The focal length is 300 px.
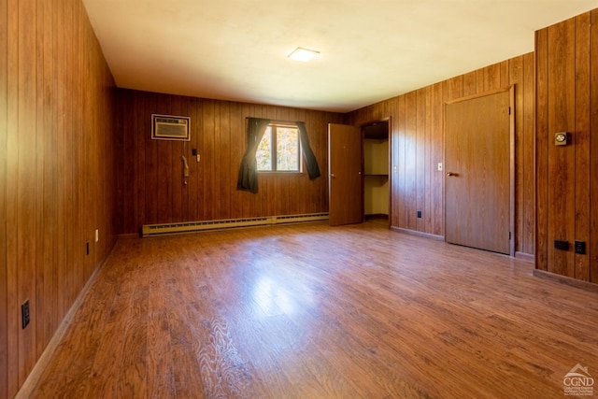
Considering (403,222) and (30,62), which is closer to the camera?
(30,62)

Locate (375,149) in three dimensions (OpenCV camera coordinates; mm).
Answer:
(1842, -1220, 7227)

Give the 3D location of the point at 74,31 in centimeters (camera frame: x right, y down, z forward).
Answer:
(-163, -122, 217)

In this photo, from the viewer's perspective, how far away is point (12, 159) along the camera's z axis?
1.21 meters

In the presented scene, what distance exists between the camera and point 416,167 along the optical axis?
16.3ft

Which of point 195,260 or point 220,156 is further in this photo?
point 220,156

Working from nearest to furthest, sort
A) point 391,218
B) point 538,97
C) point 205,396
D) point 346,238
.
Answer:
point 205,396 < point 538,97 < point 346,238 < point 391,218

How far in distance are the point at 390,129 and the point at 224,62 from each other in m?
3.13

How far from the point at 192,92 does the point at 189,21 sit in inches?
91.6

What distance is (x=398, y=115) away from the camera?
17.2 feet

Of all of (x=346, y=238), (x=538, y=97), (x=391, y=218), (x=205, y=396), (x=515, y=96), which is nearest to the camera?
(x=205, y=396)

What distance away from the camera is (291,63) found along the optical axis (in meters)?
3.71

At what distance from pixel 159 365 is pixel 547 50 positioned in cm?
396

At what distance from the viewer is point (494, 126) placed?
3.72m

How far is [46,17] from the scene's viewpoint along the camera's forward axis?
1588 millimetres

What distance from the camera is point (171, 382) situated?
52.5 inches

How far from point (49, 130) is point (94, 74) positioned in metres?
1.66

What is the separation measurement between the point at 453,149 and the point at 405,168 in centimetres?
102

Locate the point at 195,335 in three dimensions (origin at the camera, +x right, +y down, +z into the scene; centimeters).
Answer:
(-60, 80, 174)

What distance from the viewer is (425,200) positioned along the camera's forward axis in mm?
4805

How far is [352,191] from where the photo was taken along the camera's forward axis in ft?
20.2

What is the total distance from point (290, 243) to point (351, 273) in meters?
1.56

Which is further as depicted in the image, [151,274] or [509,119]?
[509,119]
